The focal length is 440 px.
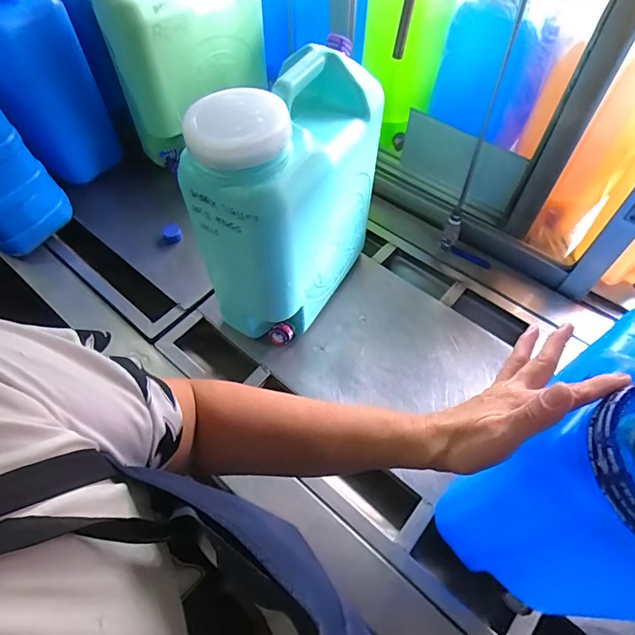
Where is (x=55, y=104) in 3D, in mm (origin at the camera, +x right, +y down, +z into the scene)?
(-602, -489, 982)

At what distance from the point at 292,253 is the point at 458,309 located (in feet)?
1.476

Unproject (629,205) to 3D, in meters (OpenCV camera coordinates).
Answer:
(0.511, -0.183, 0.715)

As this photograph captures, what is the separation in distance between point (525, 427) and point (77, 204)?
1.165 meters

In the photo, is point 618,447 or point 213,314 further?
point 213,314

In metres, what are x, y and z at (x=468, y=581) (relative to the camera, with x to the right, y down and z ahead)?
(0.223, 0.388, 0.667)

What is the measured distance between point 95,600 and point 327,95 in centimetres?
62.8

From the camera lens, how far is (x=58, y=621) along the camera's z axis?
158mm

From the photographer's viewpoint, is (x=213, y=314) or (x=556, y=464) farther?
(x=213, y=314)

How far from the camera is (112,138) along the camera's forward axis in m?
1.051

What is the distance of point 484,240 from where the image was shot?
95.6 centimetres

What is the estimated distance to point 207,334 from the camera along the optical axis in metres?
0.877

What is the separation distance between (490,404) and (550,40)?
83.2 cm

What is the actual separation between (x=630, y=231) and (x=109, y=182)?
1131mm

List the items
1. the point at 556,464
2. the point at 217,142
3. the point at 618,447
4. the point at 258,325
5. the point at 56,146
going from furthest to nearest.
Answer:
the point at 56,146 → the point at 258,325 → the point at 217,142 → the point at 556,464 → the point at 618,447

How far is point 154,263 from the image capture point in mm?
994

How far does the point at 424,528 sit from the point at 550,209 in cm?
70.6

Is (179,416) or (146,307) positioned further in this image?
(146,307)

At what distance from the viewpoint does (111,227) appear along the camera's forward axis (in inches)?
42.53

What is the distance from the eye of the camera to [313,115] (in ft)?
2.066

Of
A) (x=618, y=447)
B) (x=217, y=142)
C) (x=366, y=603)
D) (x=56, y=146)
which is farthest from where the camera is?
(x=56, y=146)

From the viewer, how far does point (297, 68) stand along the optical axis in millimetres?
569

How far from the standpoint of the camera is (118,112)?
98.4 cm
